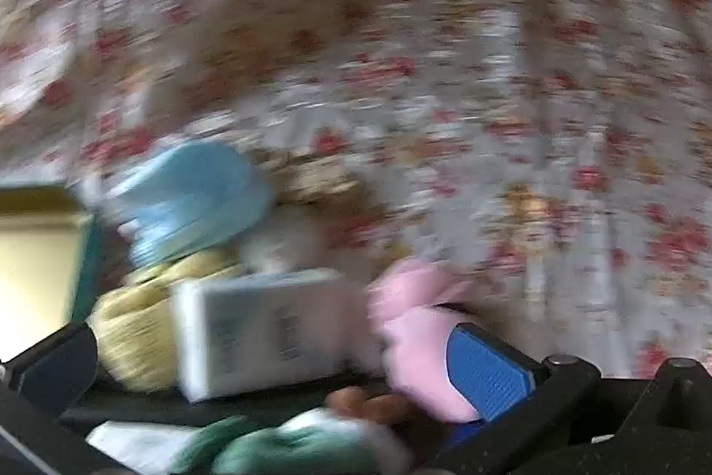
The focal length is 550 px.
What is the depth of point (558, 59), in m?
0.394
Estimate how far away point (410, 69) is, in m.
0.398
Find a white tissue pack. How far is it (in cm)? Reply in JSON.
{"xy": [263, 334], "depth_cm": 22.7}
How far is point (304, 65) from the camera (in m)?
0.415
